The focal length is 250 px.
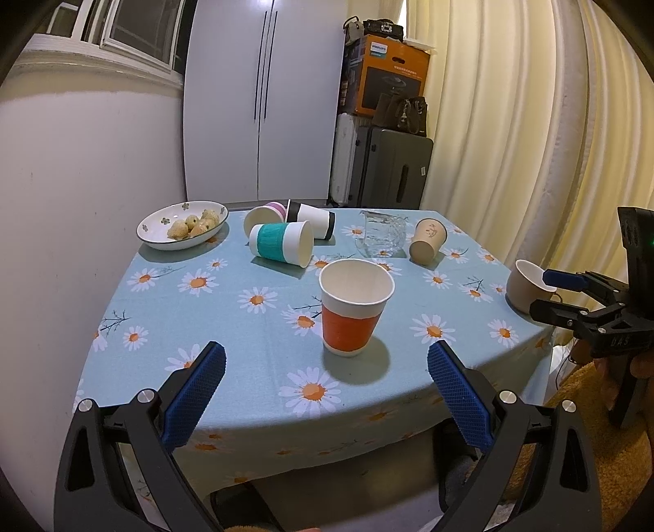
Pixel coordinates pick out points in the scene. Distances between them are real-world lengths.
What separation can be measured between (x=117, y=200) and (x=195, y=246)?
56.1cm

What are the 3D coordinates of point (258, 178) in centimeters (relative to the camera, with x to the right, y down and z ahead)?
(-46.7, -63.4, 154.9)

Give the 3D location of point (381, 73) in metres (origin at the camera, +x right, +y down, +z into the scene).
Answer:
(0.301, -1.139, 1.078)

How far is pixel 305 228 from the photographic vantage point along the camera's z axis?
0.382 m

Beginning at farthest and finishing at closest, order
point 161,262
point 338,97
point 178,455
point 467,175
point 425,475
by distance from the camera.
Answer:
point 338,97
point 467,175
point 425,475
point 161,262
point 178,455

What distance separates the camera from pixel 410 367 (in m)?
0.268

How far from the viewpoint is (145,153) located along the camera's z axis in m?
0.802

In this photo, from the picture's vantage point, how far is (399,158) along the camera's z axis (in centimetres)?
120.4

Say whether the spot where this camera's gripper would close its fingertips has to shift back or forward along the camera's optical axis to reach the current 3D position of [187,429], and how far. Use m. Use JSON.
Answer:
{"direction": "back", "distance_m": 0.065}

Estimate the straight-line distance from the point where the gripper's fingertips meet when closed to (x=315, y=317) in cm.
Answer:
19.4

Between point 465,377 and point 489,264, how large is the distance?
530mm

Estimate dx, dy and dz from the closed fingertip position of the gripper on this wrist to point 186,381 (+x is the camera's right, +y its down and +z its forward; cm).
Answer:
(-5.0, 0.3, -5.6)

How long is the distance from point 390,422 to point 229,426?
207 mm

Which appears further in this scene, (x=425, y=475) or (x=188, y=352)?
(x=425, y=475)

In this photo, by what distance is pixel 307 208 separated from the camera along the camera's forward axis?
18.03 inches

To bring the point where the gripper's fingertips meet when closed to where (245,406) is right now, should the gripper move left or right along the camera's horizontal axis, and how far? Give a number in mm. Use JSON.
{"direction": "left", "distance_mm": 80}

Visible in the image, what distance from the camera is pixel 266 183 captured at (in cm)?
158.6

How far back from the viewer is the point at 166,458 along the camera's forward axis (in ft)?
0.132

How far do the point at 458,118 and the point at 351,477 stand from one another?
5.010 ft

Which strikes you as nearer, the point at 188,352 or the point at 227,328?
the point at 188,352

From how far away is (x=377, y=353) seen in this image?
0.930 feet

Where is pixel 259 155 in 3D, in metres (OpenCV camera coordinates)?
(-0.446, -0.764, 1.462)

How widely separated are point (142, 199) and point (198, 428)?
3.442ft

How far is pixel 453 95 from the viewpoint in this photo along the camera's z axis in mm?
968

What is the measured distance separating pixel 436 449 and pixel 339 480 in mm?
265

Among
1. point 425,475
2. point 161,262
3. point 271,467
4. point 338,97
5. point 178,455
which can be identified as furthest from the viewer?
point 338,97

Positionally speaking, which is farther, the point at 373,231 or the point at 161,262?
the point at 373,231
